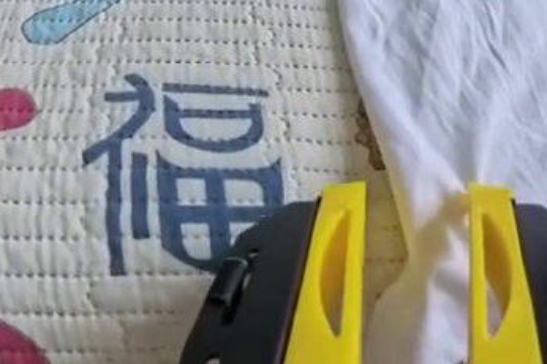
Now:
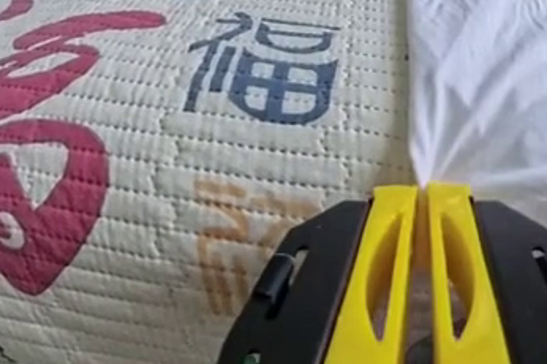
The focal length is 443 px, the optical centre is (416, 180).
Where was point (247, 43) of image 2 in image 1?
[158, 142]
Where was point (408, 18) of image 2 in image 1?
[348, 61]
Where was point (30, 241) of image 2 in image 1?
out of view
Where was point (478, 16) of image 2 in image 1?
[430, 55]
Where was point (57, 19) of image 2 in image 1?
out of view
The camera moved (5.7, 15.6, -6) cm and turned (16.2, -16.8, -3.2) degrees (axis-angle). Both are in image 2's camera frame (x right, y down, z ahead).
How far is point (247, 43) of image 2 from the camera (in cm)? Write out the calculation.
In image 1: (158, 142)
Lens distortion: too large to triangulate
Depth by eye ≈ 33.8 cm
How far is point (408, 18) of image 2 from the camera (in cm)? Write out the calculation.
In image 1: (348, 61)
Lens distortion: too large to triangulate
Depth by eye ≈ 39.7 cm
